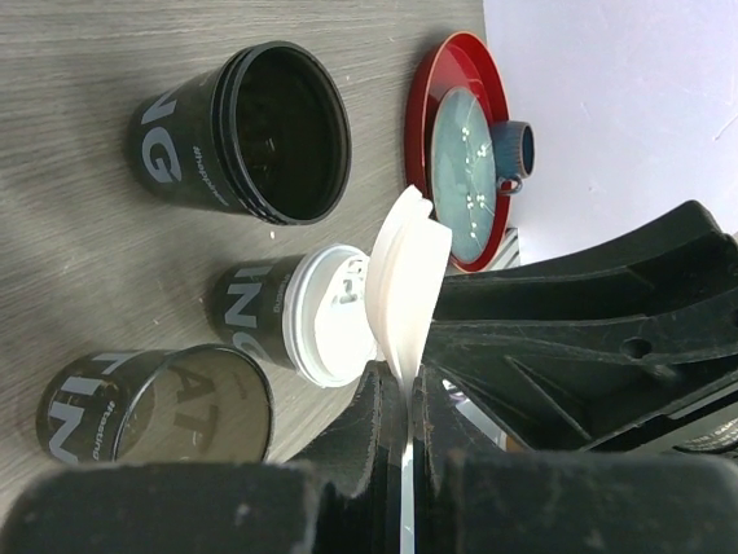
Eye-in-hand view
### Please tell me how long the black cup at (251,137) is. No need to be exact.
114 mm

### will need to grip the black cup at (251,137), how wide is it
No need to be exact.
79 mm

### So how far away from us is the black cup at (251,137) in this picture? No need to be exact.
312 mm

